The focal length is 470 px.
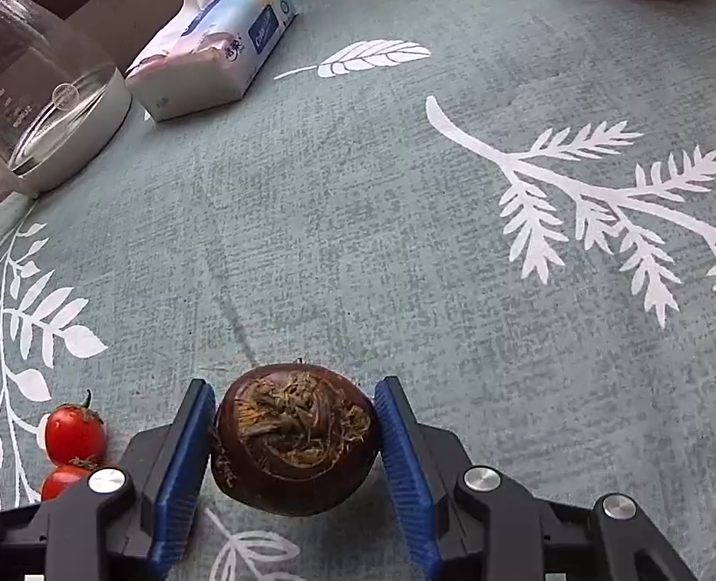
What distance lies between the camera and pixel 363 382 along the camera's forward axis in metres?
0.147

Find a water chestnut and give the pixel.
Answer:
[293,442]

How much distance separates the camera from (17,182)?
0.343 m

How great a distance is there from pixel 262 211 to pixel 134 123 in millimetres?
236

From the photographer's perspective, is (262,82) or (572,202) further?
(262,82)

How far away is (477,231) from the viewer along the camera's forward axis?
16.1 centimetres

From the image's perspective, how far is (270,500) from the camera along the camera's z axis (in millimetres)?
102

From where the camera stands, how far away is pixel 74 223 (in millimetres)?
278

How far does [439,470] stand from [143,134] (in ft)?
1.106

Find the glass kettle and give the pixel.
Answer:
[34,101]

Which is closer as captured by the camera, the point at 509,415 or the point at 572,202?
the point at 509,415

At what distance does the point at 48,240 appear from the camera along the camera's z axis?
0.943ft

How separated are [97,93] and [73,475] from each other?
0.343 m

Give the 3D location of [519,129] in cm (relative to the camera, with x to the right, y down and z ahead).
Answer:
(6.7, -6.4, 17.8)

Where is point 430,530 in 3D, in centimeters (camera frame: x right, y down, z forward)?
(1.3, 4.1, 7.3)

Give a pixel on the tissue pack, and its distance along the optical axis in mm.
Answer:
[222, 48], 269 mm

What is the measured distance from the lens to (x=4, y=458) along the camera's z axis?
18.4 centimetres

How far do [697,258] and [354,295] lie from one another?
119mm

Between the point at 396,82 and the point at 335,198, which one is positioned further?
the point at 396,82

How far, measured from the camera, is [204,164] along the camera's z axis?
24.7 centimetres
